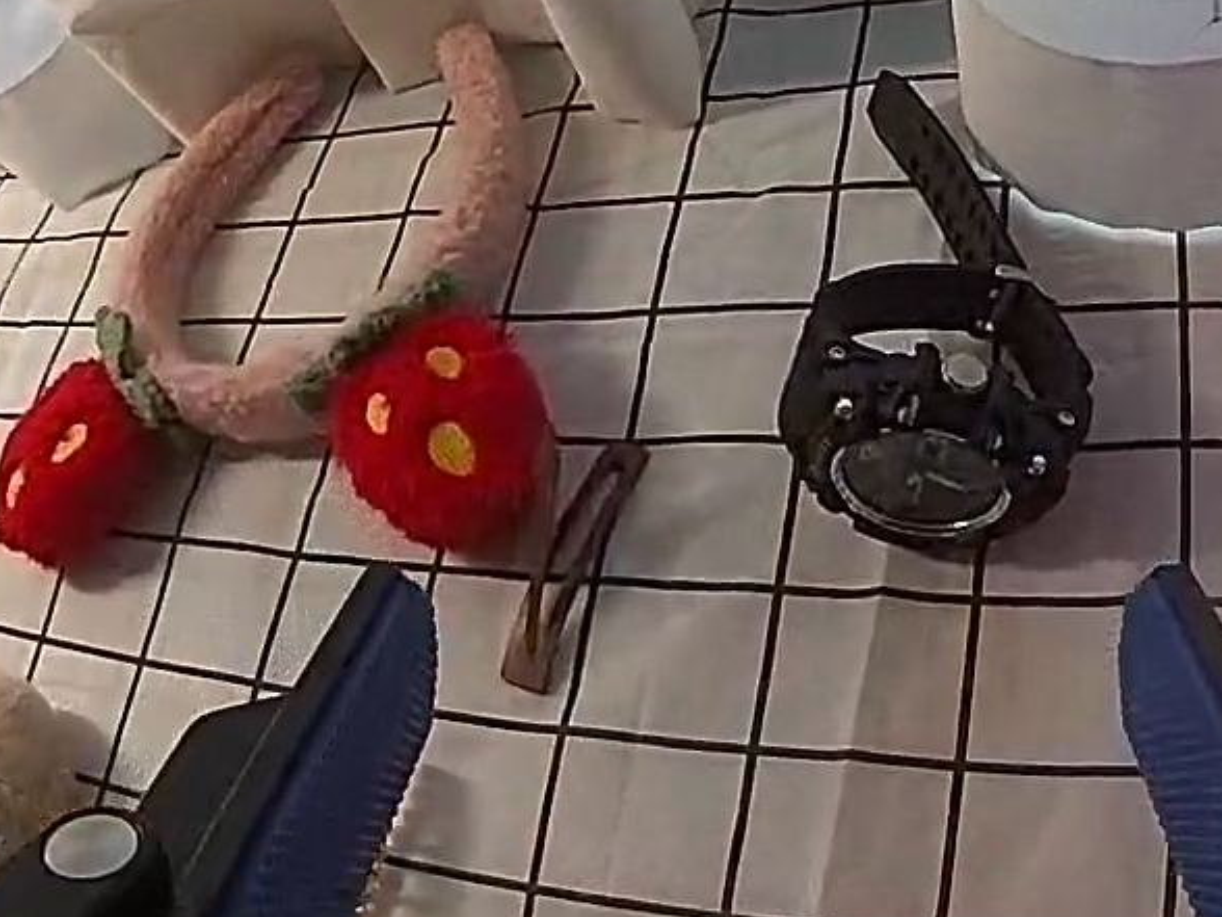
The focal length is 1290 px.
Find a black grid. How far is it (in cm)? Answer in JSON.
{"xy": [824, 882], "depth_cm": 25.7}
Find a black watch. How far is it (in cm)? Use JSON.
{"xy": [950, 441], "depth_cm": 26.5}
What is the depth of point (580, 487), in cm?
32.6
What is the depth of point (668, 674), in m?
0.29
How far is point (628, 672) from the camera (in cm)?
29.7
